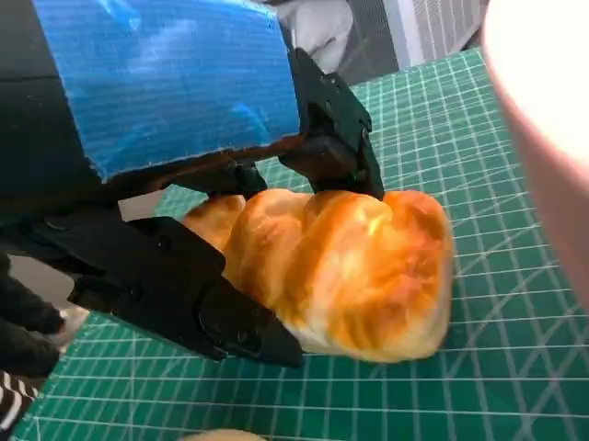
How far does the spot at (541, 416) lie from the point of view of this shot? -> 9.5 centimeters
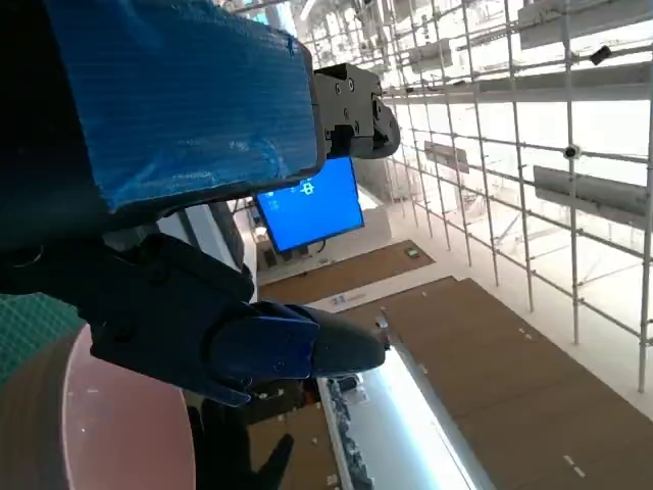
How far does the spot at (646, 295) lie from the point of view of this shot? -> 247.2 centimeters
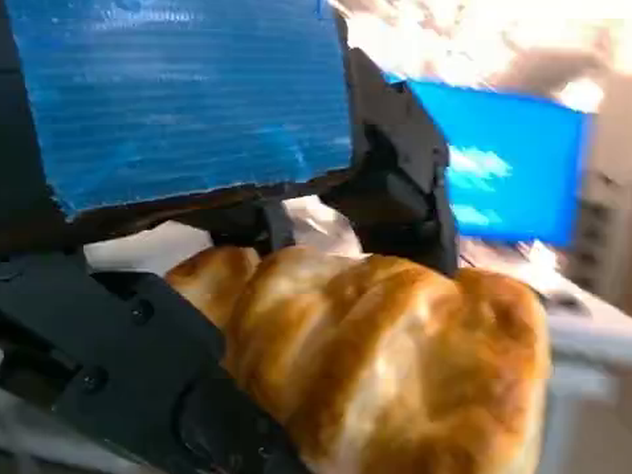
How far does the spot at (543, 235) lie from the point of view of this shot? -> 122.4 centimeters
